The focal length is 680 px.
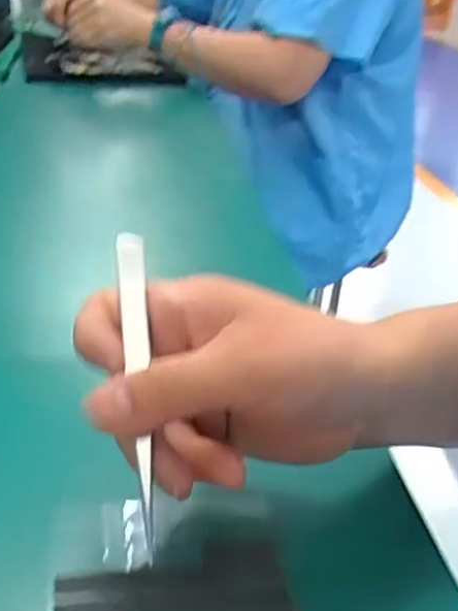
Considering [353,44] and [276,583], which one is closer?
[276,583]

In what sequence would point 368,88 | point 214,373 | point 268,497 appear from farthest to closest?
point 368,88, point 268,497, point 214,373

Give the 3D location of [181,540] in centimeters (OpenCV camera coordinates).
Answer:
(-2.0, 9.8, 27.8)

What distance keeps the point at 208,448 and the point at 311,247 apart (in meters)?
0.894

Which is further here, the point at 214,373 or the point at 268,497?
the point at 268,497

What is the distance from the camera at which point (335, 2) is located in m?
0.960

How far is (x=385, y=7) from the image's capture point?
1023mm

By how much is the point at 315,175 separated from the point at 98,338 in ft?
2.884

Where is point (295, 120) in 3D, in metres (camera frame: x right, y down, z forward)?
(0.097, -0.273, 1.057)

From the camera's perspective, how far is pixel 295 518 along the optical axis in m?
0.299

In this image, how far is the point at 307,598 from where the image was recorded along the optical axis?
0.261m

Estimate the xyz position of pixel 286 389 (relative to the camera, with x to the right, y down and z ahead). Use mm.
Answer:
(20, 30, 238)

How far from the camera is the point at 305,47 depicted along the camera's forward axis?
0.986 metres

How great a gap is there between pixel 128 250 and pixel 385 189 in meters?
0.943

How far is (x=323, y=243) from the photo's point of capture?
1.124 metres

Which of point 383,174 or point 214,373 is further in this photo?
point 383,174

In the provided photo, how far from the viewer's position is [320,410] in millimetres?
247

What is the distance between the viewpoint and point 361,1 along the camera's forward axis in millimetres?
998

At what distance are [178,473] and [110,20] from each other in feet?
3.163

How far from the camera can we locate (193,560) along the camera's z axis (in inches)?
10.70

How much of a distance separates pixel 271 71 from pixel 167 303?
86.6cm

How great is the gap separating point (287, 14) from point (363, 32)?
0.127 m

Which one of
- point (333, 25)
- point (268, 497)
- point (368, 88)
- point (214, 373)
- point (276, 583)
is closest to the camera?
point (214, 373)
